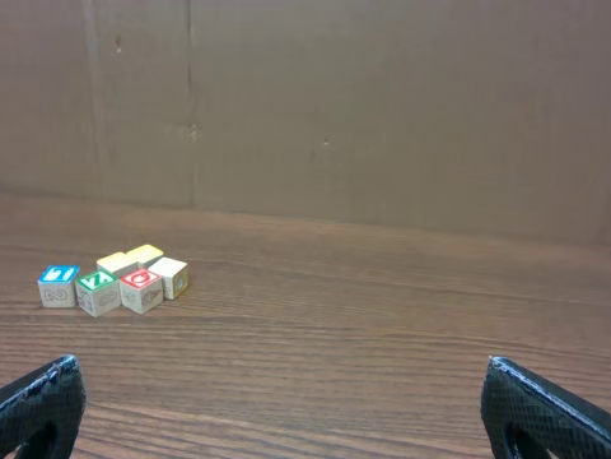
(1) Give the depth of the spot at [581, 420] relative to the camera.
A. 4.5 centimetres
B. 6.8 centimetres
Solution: B. 6.8 centimetres
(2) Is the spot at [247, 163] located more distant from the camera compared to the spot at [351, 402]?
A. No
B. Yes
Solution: B. Yes
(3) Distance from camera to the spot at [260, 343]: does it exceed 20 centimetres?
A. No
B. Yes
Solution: B. Yes
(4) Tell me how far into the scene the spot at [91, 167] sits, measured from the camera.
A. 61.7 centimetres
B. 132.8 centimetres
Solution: A. 61.7 centimetres
